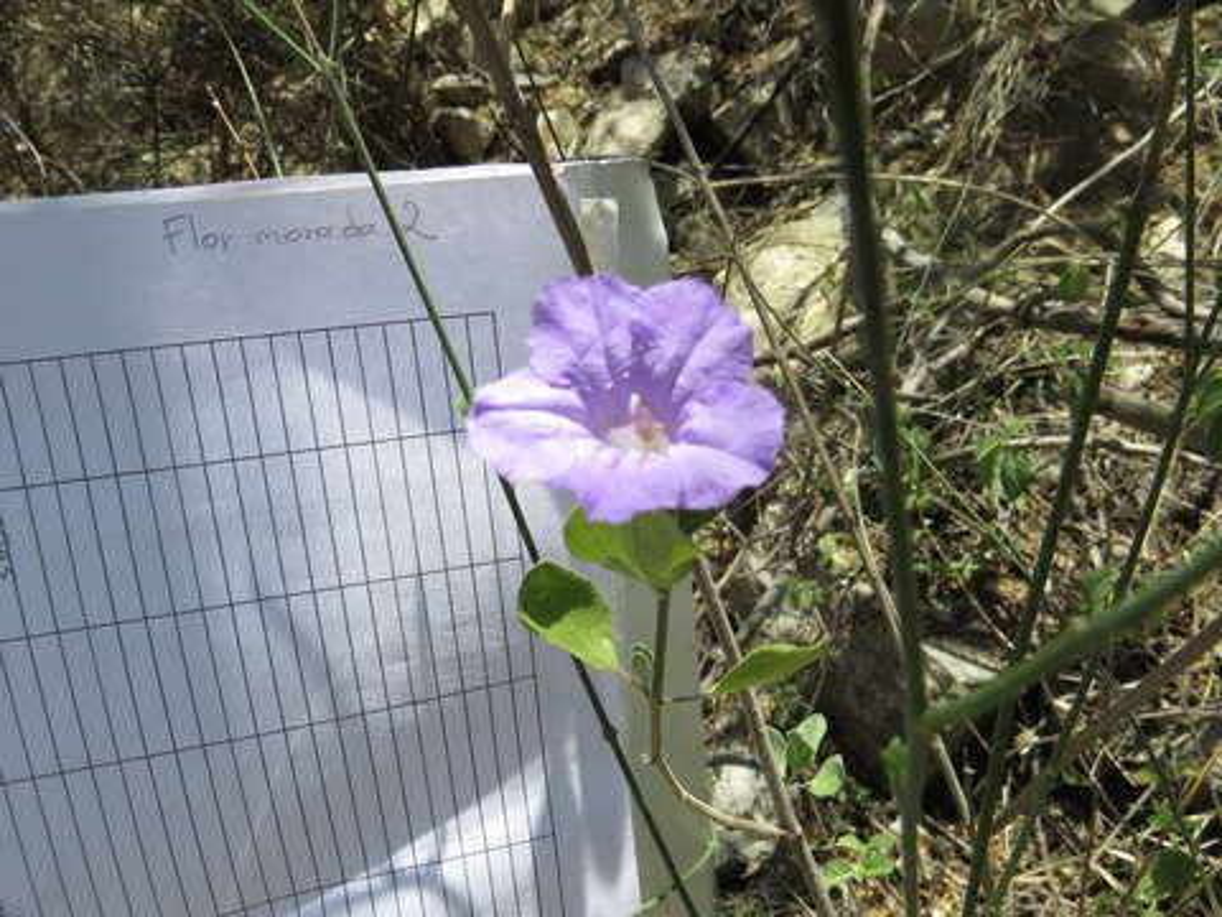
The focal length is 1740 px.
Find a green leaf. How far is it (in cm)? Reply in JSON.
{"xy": [635, 546], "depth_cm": 24.7}
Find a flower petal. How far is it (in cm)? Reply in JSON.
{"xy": [658, 480], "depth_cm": 23.4}
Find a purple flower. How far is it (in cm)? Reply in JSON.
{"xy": [632, 401], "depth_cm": 26.4}
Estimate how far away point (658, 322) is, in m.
0.259
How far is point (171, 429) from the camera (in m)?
0.353
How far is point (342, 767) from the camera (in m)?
0.370
